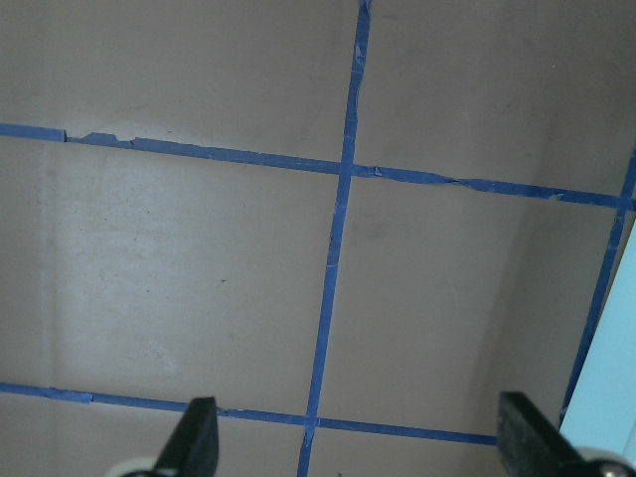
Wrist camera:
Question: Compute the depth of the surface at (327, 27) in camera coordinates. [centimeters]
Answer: Estimated at 35.6 cm.

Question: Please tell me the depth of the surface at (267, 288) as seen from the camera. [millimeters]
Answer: Roughly 406 mm from the viewpoint.

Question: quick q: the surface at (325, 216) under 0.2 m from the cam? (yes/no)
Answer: No

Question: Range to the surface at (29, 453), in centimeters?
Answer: Maybe 44.6 cm.

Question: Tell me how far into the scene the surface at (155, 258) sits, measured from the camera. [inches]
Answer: Depth: 15.7 in.

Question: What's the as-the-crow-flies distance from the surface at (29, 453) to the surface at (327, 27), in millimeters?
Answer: It comes to 484 mm.

